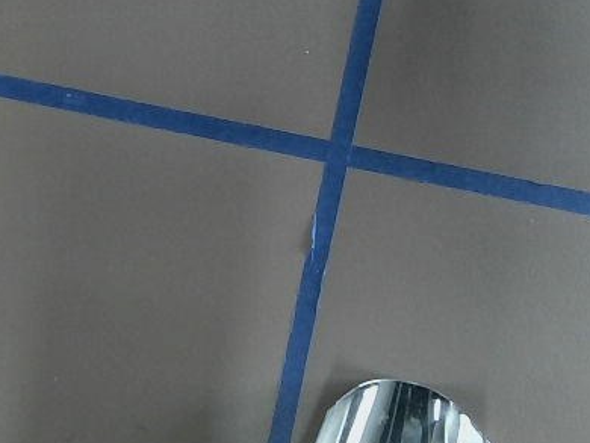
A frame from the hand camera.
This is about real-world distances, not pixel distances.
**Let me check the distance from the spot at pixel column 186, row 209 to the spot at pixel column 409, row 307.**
0.108 meters.

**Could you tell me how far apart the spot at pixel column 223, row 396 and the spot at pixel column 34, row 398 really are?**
0.085 meters.

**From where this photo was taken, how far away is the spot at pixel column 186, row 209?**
0.313 meters.

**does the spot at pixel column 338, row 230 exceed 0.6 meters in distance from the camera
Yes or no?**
No.

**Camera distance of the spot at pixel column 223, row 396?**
0.312 meters.

